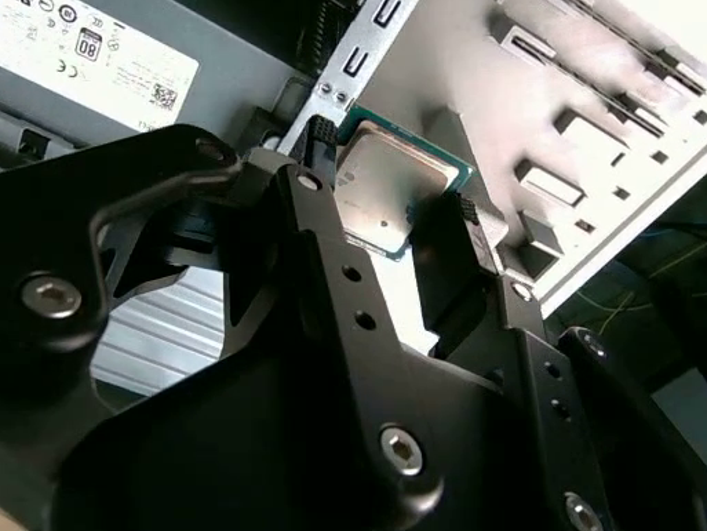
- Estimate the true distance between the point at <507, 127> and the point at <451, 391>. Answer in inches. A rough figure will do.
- approximately 14 in
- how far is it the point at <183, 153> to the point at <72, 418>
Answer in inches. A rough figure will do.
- approximately 2 in
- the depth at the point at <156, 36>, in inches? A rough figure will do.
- approximately 8 in
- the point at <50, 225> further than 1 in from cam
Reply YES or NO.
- YES
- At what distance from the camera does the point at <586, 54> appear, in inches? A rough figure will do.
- approximately 15 in
